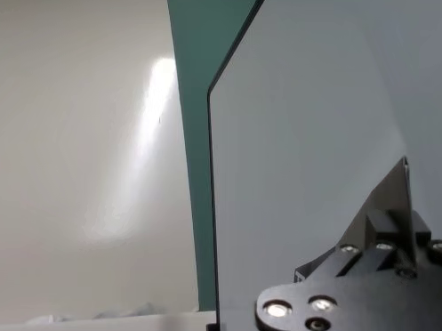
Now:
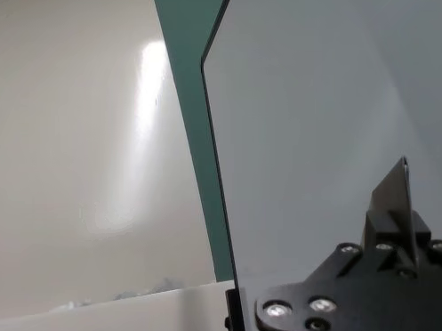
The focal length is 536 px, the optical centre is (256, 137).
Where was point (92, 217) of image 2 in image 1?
[81, 230]
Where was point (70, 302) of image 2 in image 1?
[50, 316]
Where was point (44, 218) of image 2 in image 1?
[33, 226]
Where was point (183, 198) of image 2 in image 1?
[175, 220]
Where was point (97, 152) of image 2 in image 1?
[95, 164]
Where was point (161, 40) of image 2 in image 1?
[172, 59]
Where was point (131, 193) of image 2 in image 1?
[123, 209]
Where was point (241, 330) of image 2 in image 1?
out of view
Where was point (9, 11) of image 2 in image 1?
[25, 14]
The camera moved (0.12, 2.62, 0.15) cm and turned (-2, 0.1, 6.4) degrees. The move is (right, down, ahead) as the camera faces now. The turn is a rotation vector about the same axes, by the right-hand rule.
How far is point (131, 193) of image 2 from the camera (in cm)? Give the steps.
In image 1: (123, 209)
Lens distortion: small
Corrected for the turn = (123, 209) rotated by (2, -0.1, -6.4) degrees = (130, 204)
Disparity in y = 204 - 193 = 11 px
Pixels from centre = 204 - 137 = 67 px
Depth = (focal length * move down - pixels from centre * move ahead) / disparity = (536 * 2.62 - 67 * 0.15) / 11 = (1404.32 - 10.05) / 11 = 1394.27 / 11 = 126.8 cm
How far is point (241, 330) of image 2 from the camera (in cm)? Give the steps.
In image 1: out of view, so can't triangulate
Depth: about 81.2 cm
